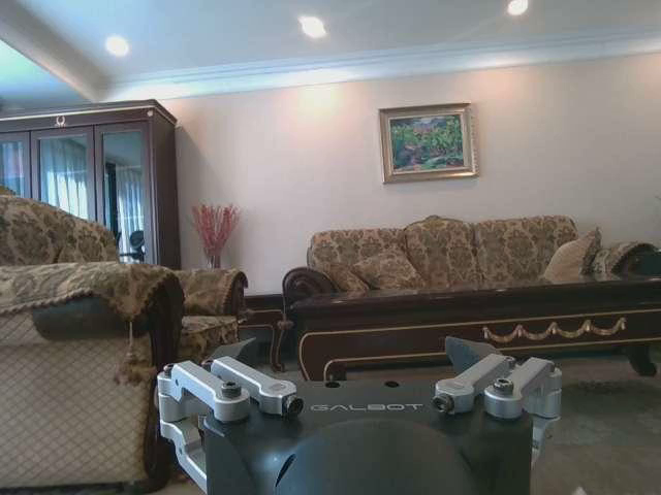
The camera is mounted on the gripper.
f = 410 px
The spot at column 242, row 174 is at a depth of 3.652m.
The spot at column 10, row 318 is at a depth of 1.061m.
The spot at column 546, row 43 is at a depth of 3.576m.
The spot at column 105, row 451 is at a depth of 1.160m.
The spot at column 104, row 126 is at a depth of 3.295m.
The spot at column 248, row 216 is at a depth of 3.621m.
